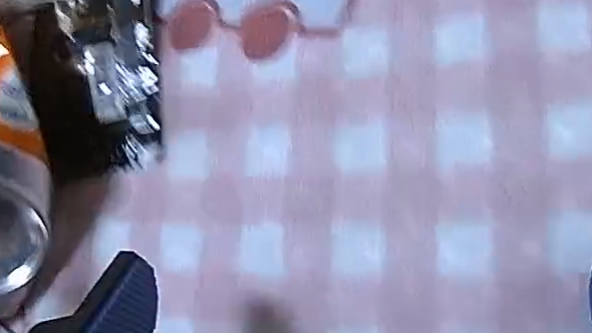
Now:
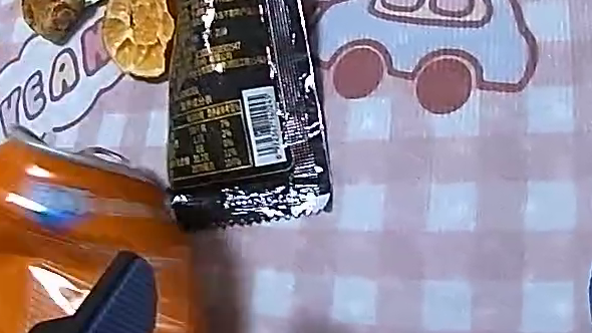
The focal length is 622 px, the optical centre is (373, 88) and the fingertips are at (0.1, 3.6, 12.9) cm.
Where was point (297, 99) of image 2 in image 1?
[133, 54]
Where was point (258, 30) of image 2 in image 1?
out of view
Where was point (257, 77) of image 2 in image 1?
[98, 35]
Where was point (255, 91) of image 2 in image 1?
[95, 49]
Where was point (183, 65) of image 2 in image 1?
[42, 30]
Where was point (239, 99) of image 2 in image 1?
[82, 58]
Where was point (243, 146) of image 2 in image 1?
[86, 102]
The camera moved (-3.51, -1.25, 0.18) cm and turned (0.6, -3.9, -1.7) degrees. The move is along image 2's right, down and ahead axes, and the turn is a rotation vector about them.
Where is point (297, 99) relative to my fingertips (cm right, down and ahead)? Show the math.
Same point in image 1: (133, 54)
Lens distortion: too large to triangulate
Depth by eye ~ 17.1 cm
Right of the camera = (x - centre x) * depth / focal length = (297 - 373) * 17.1 / 622 = -2.1 cm
Down from the camera = (y - centre y) * depth / focal length = (99 - 88) * 17.1 / 622 = 0.3 cm
Offset = (right, down, depth) - fingertips = (-2.1, 0.3, 17.1) - (0.1, 3.6, 12.9) = (-2.2, -3.3, 4.2) cm
Is that point where the fingertips would close? no
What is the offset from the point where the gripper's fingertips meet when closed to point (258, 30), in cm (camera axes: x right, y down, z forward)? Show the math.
Same point in image 1: out of view, so can't triangulate
Depth by eye ~ 17.5 cm
Right of the camera = (x - centre x) * depth / focal length = (258 - 373) * 17.5 / 622 = -3.2 cm
Down from the camera = (y - centre y) * depth / focal length = (30 - 88) * 17.5 / 622 = -1.6 cm
Offset = (right, down, depth) - fingertips = (-3.2, -1.6, 17.5) - (0.1, 3.6, 12.9) = (-3.3, -5.2, 4.6) cm
Is that point where the fingertips would close? no
